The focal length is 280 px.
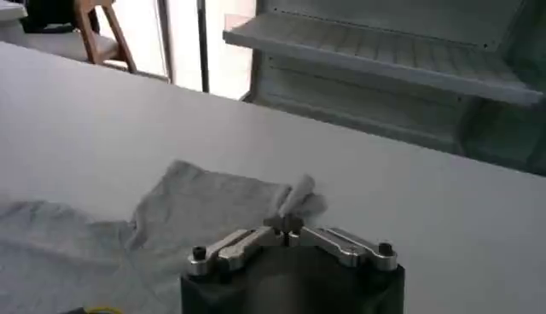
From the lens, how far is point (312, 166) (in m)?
0.30

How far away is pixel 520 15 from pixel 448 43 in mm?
206

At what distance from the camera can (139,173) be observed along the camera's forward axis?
26.3 centimetres

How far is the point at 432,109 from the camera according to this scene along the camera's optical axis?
1144 mm

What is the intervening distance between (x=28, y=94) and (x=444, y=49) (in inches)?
43.25

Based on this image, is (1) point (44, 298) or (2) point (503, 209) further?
(2) point (503, 209)

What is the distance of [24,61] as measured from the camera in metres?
0.44

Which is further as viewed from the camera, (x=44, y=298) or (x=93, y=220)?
(x=93, y=220)

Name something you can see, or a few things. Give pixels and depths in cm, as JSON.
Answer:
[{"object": "pale grey table", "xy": [102, 119], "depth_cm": 32.8}, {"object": "light grey soft cotton shirt", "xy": [200, 209], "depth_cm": 23.6}]

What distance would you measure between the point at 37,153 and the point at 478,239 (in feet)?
1.35

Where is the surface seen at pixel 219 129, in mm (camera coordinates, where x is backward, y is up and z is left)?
(-337, 39, 67)

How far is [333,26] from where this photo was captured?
41.55 inches

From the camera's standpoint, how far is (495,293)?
20.1 cm

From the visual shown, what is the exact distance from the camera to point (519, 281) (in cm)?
21.1

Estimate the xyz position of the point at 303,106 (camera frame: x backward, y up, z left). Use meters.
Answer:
(-1.309, 0.259, -0.124)

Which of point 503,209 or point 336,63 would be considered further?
point 336,63

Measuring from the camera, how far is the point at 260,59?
127.0cm

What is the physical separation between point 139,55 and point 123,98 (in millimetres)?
1752
